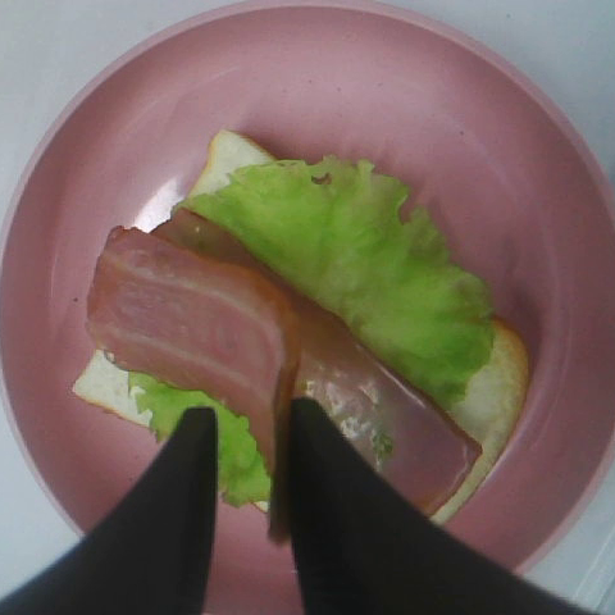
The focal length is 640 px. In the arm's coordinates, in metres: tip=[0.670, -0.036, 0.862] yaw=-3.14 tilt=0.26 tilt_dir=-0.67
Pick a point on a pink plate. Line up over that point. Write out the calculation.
Pink plate: at (349, 80)
Going straight down, the gripper lands at: (290, 329)
Offset right in the image ≈ 0.014 m
Offset up in the image ≈ 0.079 m
Image right, in the arm's axes = (cos(yaw), sin(yaw)) = (cos(-3.14), sin(-3.14)) = (-1.000, -0.002)
Image up, in the arm's axes = (-sin(yaw), cos(yaw)) = (0.002, -1.000)
Move = offset right × image right + offset up × image up = 0.014 × (-1.000, -0.002) + 0.079 × (0.002, -1.000) = (-0.014, -0.079) m
Goal = tip + move = (0.670, -0.036) + (-0.014, -0.079) = (0.656, -0.115) m
Distance to move = √((-0.014)² + (-0.079)²) = 0.080 m
Lined up before moving (within 0.02 m)? 0.080 ≥ 0.02, so no
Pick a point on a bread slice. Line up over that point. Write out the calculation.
Bread slice: at (488, 410)
Going straight down, the gripper lands at: (290, 329)
Offset right in the image ≈ 0.063 m
Offset up in the image ≈ -0.024 m
Image right, in the arm's axes = (cos(yaw), sin(yaw)) = (cos(-3.14), sin(-3.14)) = (-1.000, -0.002)
Image up, in the arm's axes = (-sin(yaw), cos(yaw)) = (0.002, -1.000)
Move = offset right × image right + offset up × image up = 0.063 × (-1.000, -0.002) + (-0.024) × (0.002, -1.000) = (-0.063, 0.024) m
Goal = tip + move = (0.670, -0.036) + (-0.063, 0.024) = (0.607, -0.012) m
Distance to move = √((-0.063)² + 0.024²) = 0.067 m
Lined up before moving (within 0.02 m)? 0.067 ≥ 0.02, so no
